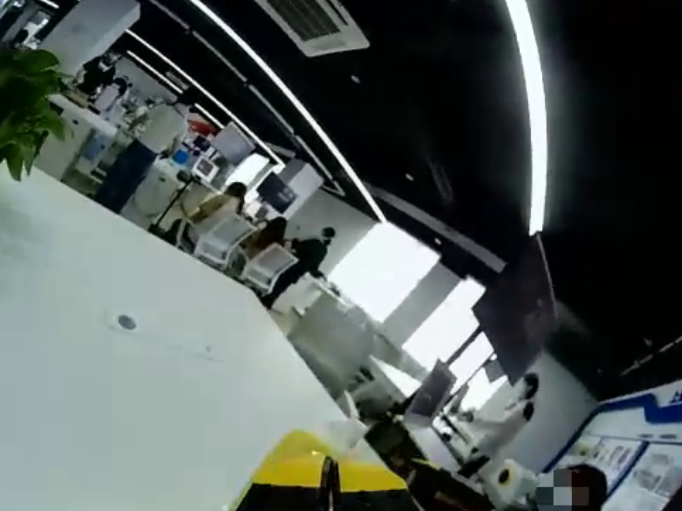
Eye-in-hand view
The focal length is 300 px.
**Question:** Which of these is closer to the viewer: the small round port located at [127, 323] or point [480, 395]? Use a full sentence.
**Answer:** Of the small round port located at [127, 323] and point [480, 395], the shallower in depth is the small round port located at [127, 323].

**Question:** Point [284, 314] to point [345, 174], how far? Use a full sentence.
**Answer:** The vector from point [284, 314] to point [345, 174] has a length of 3.20 meters.

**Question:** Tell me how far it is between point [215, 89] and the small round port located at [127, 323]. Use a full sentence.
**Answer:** Going straight from point [215, 89] to the small round port located at [127, 323] covers 6.70 meters.

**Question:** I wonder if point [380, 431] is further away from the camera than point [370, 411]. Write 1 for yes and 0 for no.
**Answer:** 0

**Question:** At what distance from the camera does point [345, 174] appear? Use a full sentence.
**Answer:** From the viewpoint of this photo, point [345, 174] is 6.04 meters away.

